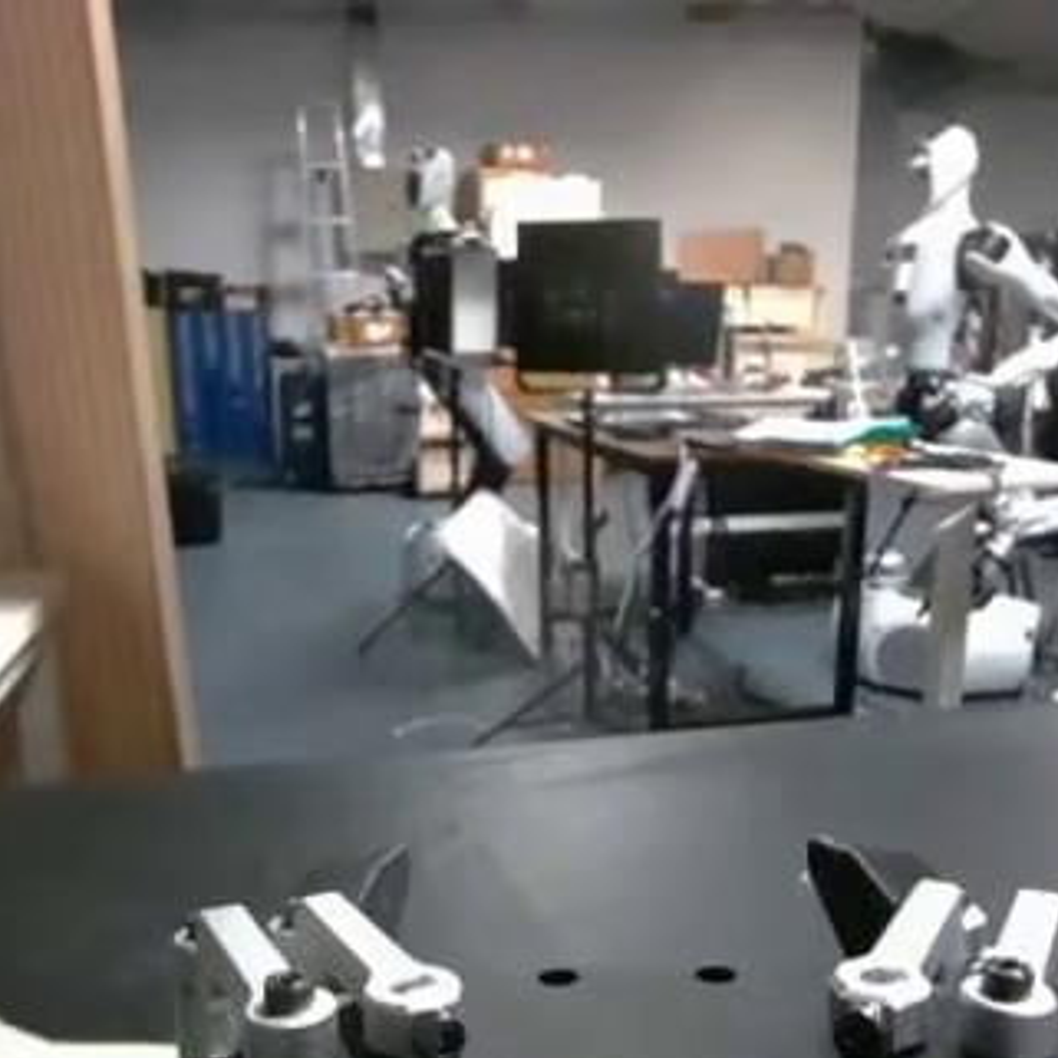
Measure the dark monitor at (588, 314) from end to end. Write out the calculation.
Physical size ~ 30.3 cm
Edges: (588, 222), (588, 370)
Apparent size = 370 - 222 = 148 px
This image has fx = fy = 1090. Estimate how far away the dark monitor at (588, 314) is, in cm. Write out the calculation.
Depth = focal length * physical size / apparent size = 1090 * 30.3 / 148 = 223.2 cm
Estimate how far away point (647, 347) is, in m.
2.27
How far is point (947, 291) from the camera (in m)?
2.80
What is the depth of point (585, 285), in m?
2.28
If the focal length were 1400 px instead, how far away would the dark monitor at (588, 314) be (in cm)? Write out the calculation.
Depth = focal length * physical size / apparent size = 1400 * 30.3 / 148 = 286.6 cm
